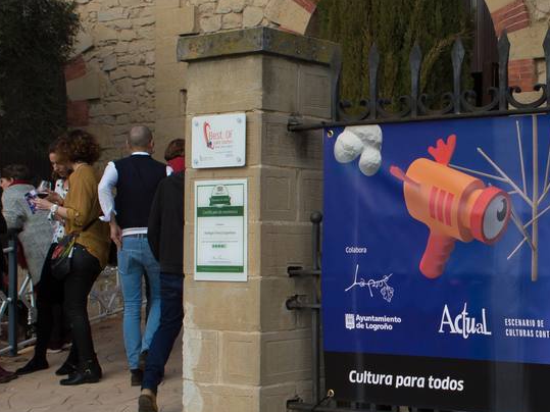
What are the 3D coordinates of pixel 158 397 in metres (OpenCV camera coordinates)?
(-0.73, 1.25, 7.69)

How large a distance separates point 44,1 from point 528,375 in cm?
1030

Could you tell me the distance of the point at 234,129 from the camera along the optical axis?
3991mm

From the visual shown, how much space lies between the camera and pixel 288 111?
401cm

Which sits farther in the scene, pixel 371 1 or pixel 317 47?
pixel 371 1

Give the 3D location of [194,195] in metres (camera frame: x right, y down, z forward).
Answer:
(-0.28, -0.04, 4.18)

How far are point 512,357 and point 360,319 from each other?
0.61 metres

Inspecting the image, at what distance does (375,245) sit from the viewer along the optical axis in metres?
3.81

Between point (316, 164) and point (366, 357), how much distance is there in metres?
0.72

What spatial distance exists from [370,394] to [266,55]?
1215 millimetres

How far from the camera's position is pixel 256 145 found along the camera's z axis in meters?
3.93

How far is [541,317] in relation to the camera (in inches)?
132

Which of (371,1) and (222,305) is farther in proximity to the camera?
(371,1)

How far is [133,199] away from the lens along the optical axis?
7620 millimetres

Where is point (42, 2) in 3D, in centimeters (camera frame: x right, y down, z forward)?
(-246, -221, 1274)

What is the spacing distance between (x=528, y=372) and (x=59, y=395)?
205 inches

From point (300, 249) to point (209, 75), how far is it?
702mm

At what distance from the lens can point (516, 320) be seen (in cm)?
343

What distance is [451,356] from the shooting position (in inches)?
142

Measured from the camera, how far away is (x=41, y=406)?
308 inches
